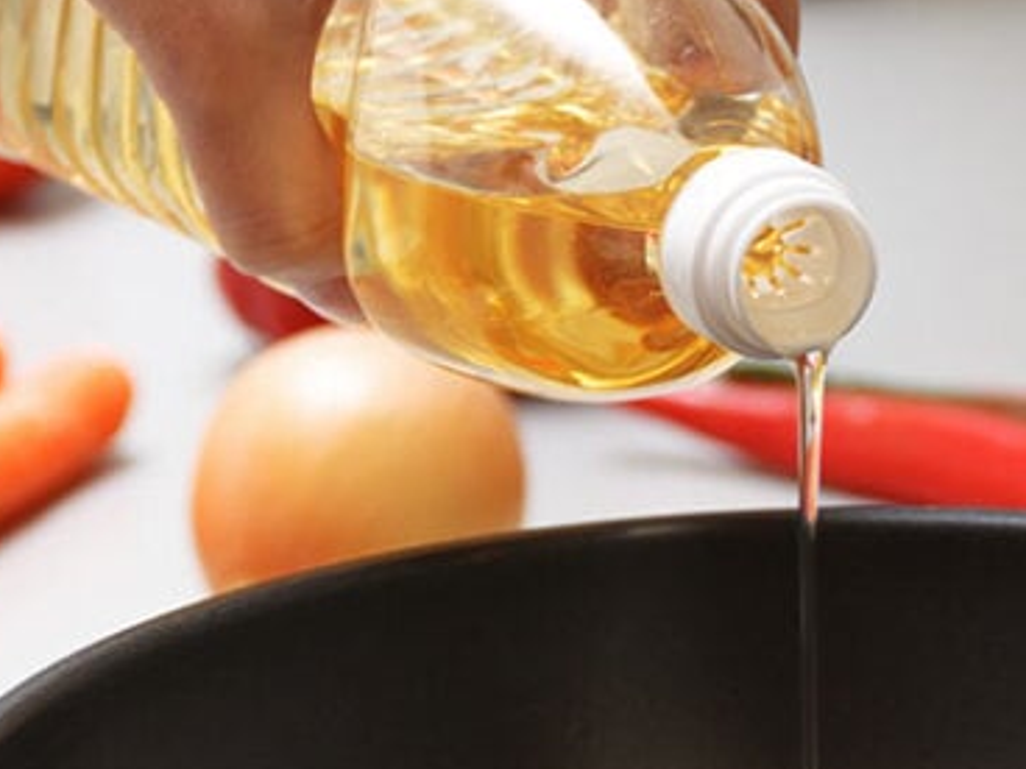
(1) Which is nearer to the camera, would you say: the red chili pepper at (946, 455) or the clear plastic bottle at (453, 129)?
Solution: the clear plastic bottle
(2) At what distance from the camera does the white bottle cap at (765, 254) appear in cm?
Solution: approx. 84.3 cm
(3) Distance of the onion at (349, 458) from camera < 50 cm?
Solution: no
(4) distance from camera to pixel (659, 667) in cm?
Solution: approx. 95.3 cm
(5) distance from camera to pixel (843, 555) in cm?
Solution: approx. 95.2 cm
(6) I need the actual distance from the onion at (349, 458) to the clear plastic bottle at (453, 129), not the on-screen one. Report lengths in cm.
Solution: approx. 21.9 cm
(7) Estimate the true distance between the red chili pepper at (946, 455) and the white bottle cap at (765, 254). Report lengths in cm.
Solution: approx. 37.5 cm
